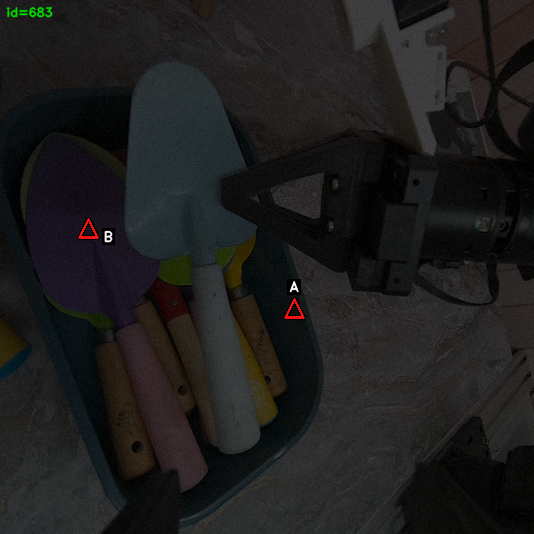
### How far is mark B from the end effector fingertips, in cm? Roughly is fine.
20cm.

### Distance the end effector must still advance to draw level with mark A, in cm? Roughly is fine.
That'd be 18cm.

